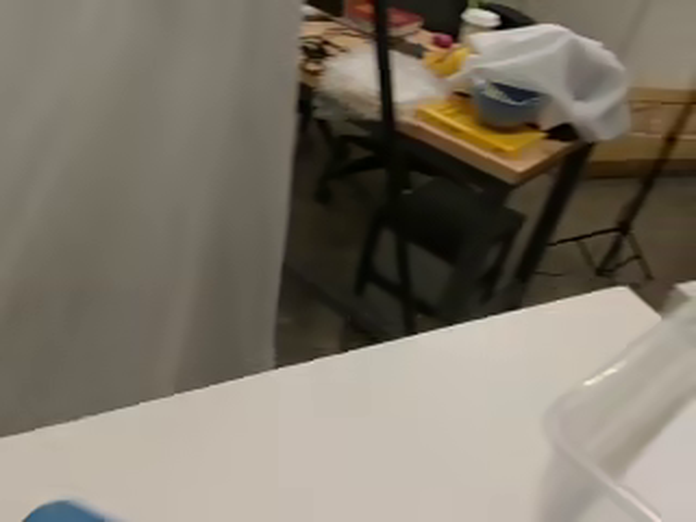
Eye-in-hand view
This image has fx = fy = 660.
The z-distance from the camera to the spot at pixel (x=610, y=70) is 138.2 centimeters.
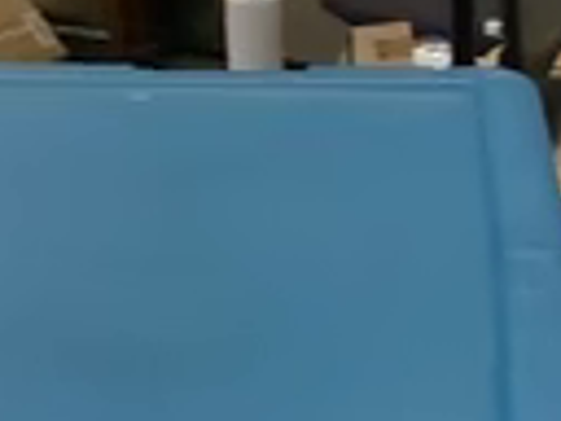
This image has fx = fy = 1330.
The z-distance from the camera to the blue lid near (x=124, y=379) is 37.8 centimeters.
